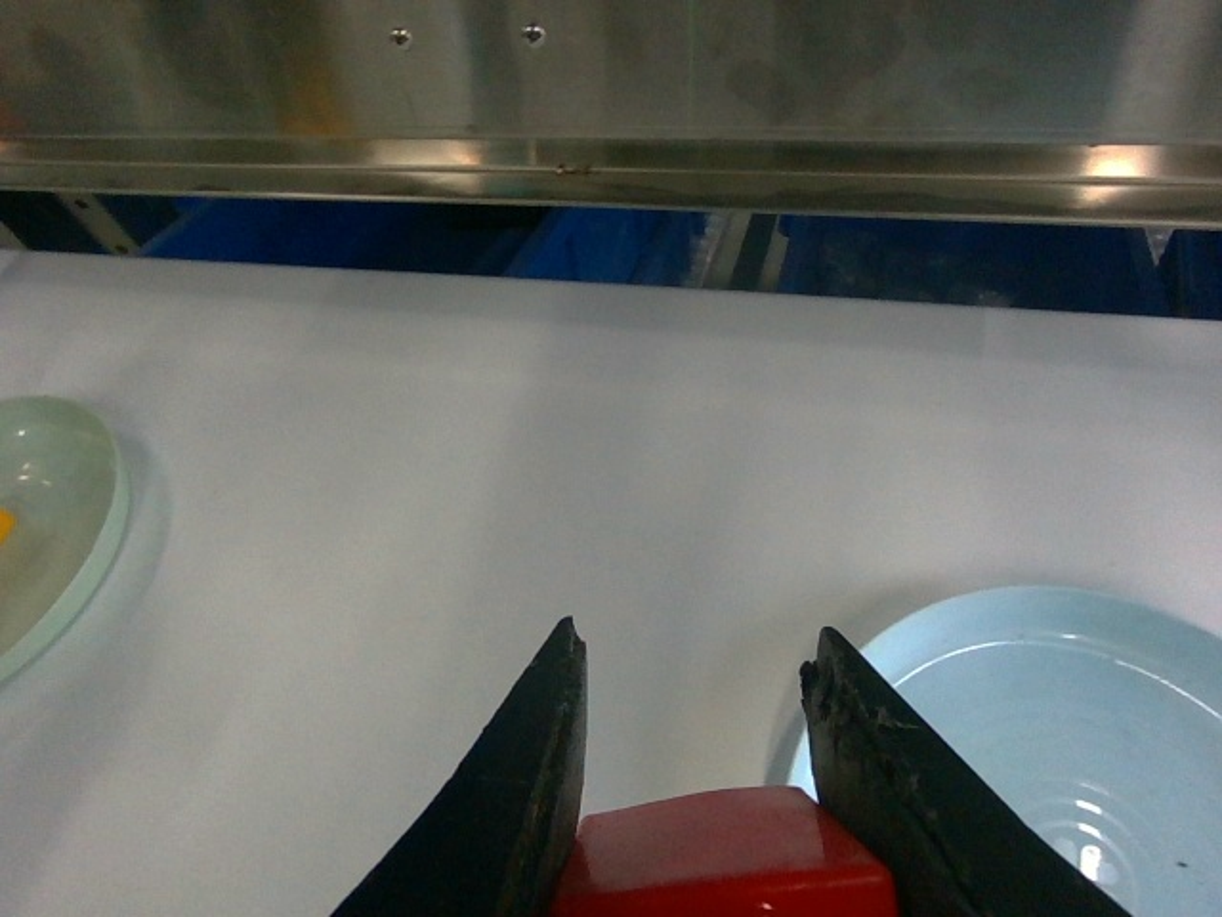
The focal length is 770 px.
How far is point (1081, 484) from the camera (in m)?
0.315
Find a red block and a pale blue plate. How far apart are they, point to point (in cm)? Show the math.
Red block: at (724, 849), depth ≈ 7.8 cm
Pale blue plate: at (1070, 705), depth ≈ 26.4 cm
Gap in the image plane ≈ 15.0 cm
Depth gap = 26.4 - 7.8 = 18.6 cm
Distance = sqrt(gap in the image plane^2 + depth gap^2) = sqrt(15.0^2 + 18.6^2) = 23.9 cm
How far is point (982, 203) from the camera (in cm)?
29.4
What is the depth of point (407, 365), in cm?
42.0
